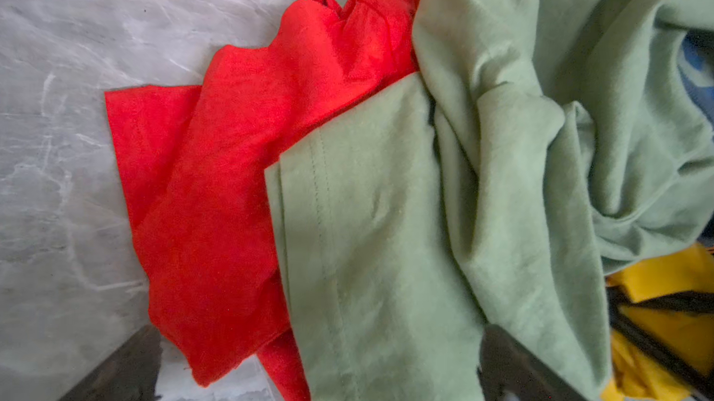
the red cloth near (198, 139) along-axis offset from the jaw tips - 108 millimetres
fingertip-to-red cloth near (198, 139) lateral offset - Left by 66 millimetres
Cam-frame end effector up/down to face the red cloth near (198, 139) - Up
